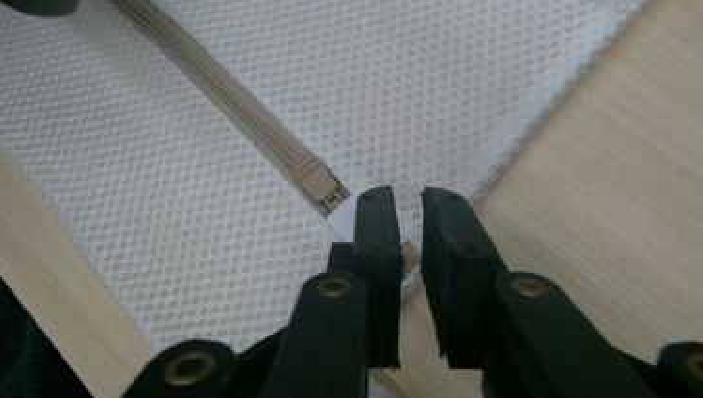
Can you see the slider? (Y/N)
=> Y.
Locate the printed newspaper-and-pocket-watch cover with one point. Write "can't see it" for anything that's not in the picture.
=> can't see it
